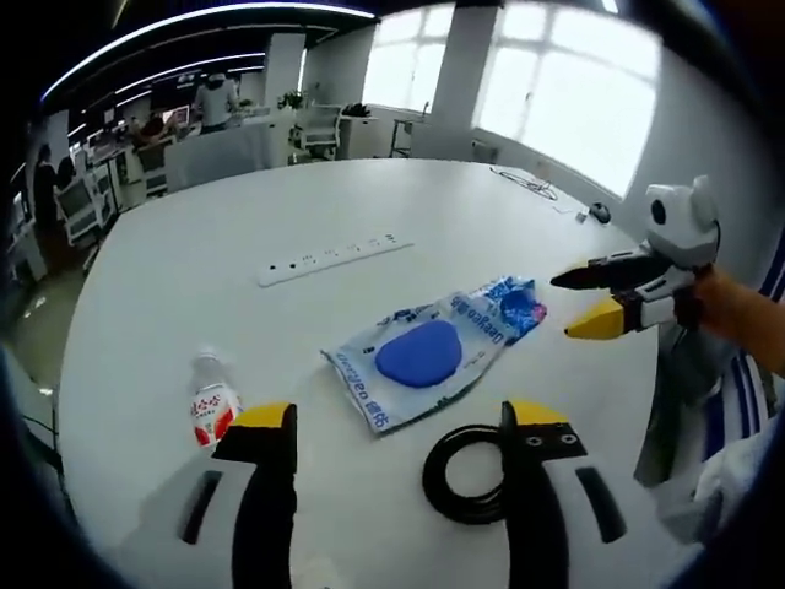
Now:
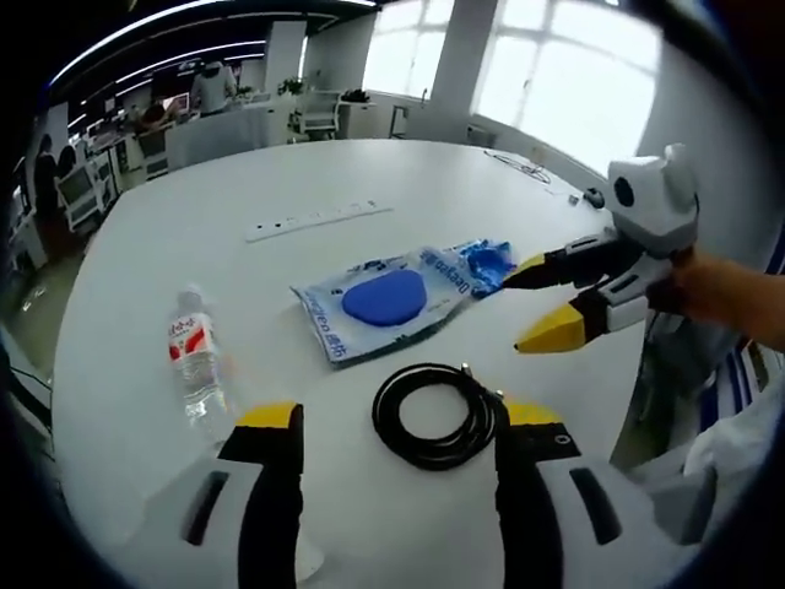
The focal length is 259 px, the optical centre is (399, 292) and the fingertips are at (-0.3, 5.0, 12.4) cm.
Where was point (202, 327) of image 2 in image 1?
[230, 405]
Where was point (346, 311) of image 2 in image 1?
[382, 372]
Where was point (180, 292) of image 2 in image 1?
[196, 356]
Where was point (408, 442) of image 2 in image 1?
[453, 502]
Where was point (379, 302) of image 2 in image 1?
[415, 360]
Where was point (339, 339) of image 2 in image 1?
[379, 407]
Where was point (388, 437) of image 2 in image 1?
[435, 500]
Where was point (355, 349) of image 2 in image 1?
[396, 416]
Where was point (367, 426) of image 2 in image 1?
[416, 493]
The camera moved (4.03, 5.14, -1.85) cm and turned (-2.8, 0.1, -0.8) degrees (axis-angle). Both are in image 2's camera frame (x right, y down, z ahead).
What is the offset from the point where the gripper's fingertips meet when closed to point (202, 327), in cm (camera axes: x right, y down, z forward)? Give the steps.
Match in image 1: (230, 405)
Lens distortion: too large to triangulate
Depth: about 18.8 cm
Right of the camera: about -18.2 cm
Down from the camera: about 3.2 cm
Offset = (right, down, depth) - fingertips = (-18.2, 3.2, 18.8) - (-0.3, 5.0, 12.4) = (-17.9, -1.8, 6.4) cm
If I closed now, would that point be between the fingertips? no
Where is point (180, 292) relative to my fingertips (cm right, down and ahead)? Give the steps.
Match in image 1: (196, 356)
Lens distortion: too large to triangulate
Depth: about 21.6 cm
Right of the camera: about -24.8 cm
Down from the camera: about 0.0 cm
Offset = (right, down, depth) - fingertips = (-24.8, 0.0, 21.6) - (-0.3, 5.0, 12.4) = (-24.5, -5.0, 9.2) cm
If I closed now, would that point be between the fingertips? no
